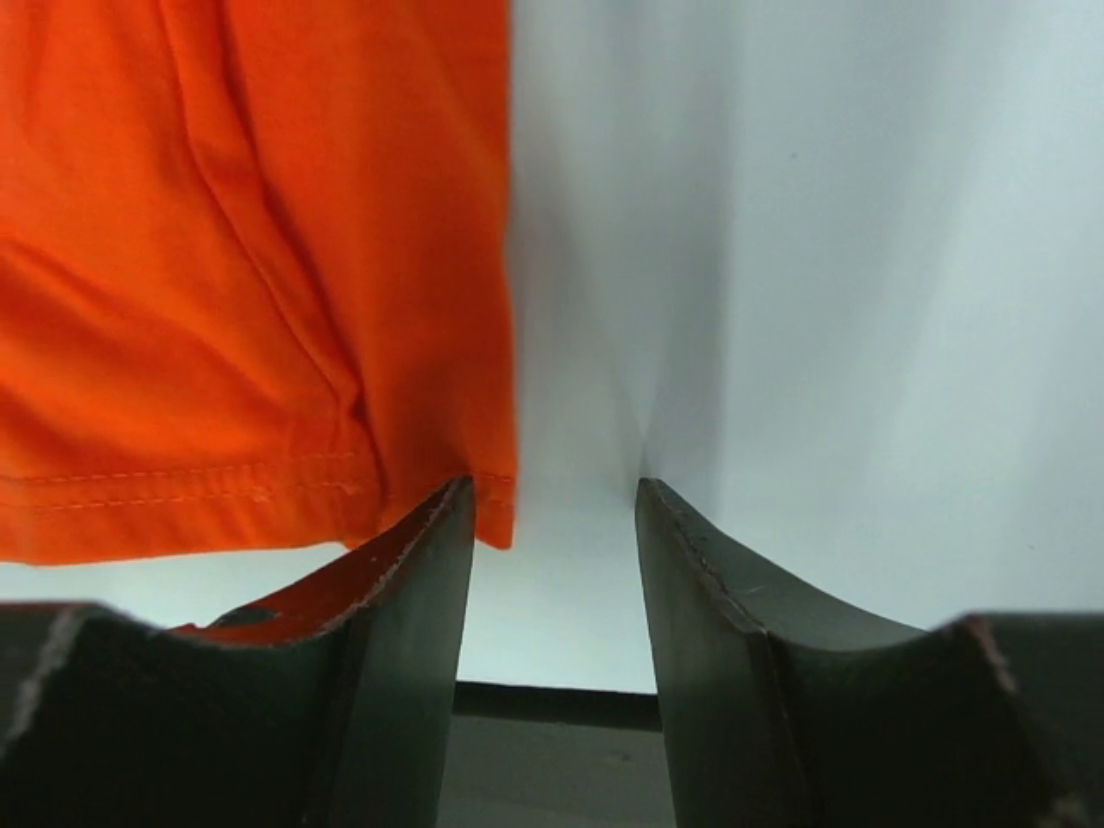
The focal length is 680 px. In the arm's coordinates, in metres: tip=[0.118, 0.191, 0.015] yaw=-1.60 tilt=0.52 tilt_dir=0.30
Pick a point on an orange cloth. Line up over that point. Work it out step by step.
Orange cloth: at (254, 302)
Where the gripper would land: (558, 473)
Error right in the picture ≈ -0.059 m
Error up in the picture ≈ 0.042 m
Picture right, in the arm's axes = (cos(yaw), sin(yaw)) = (cos(-1.60), sin(-1.60)) = (-0.029, -1.000)
Picture up, in the arm's axes = (-sin(yaw), cos(yaw)) = (1.000, -0.029)
Move = error right × picture right + error up × picture up = -0.059 × (-0.029, -1.000) + 0.042 × (1.000, -0.029) = (0.044, 0.058) m
Goal = tip + move = (0.118, 0.191) + (0.044, 0.058) = (0.162, 0.249) m
Distance to move = √(0.044² + 0.058²) = 0.073 m
Lined up before moving (within 0.02 m)? 0.073 ≥ 0.02, so no
